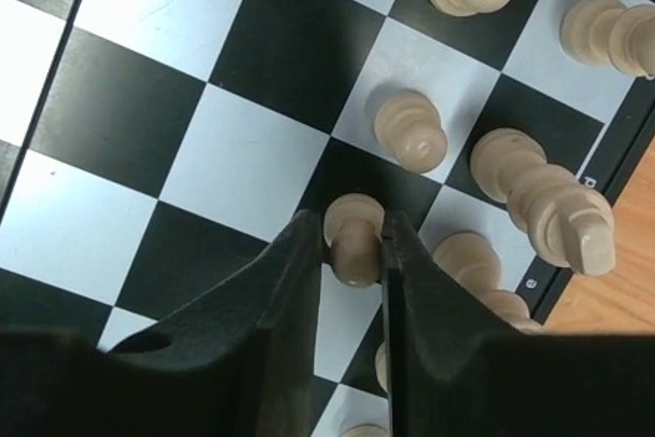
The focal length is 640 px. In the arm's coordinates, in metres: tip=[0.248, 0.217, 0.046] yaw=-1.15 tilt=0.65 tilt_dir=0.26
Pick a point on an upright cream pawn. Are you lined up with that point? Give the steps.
Upright cream pawn: at (356, 254)
Spot straight below the gripper: (352, 228)
Gap right in the picture ≈ 0.000 m
Gap up in the picture ≈ -0.003 m
Picture right, in the arm's axes = (cos(yaw), sin(yaw)) = (cos(-1.15), sin(-1.15)) = (0.408, -0.913)
Picture up, in the arm's axes = (-sin(yaw), cos(yaw)) = (0.913, 0.408)
Move = gap right × picture right + gap up × picture up = 0.000 × (0.408, -0.913) + (-0.003) × (0.913, 0.408) = (-0.003, -0.001) m
New position = tip + move = (0.248, 0.217) + (-0.003, -0.001) = (0.245, 0.216) m
Length of the move = √((-0.003)² + (-0.001)²) = 0.003 m
Lined up (within 0.02 m)? 0.003 < 0.02, so yes
